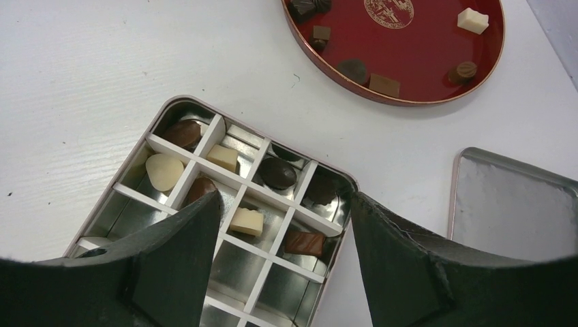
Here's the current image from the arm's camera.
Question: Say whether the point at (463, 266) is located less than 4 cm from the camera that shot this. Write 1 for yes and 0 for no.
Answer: 0

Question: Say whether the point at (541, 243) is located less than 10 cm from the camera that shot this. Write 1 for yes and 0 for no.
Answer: 0

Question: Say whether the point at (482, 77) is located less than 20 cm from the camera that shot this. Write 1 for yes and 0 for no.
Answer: 0

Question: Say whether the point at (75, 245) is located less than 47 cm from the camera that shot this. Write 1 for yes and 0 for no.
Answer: 1

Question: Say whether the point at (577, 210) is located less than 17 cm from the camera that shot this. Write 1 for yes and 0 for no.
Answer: 0

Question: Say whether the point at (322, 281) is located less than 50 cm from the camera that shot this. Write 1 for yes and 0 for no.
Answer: 1

